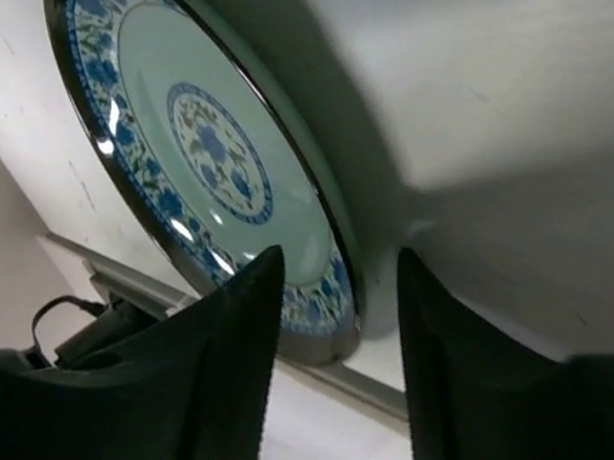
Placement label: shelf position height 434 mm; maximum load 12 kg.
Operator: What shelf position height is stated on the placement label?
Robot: The stated shelf position height is 434 mm.
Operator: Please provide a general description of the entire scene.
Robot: A dish with a pale green centre, blue floral decoration and a dark rim rests on a light-coloured surface. Two dark gripper fingers extend into view from the bottom, and a broad shadow falls across the surface on the right. A small black object with a thin, curved, cord-like part is visible at the lower left.
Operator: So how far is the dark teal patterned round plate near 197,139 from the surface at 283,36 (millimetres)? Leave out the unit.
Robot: 69
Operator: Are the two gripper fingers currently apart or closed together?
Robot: They are apart.
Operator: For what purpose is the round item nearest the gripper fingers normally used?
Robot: It is normally used for holding or serving food.
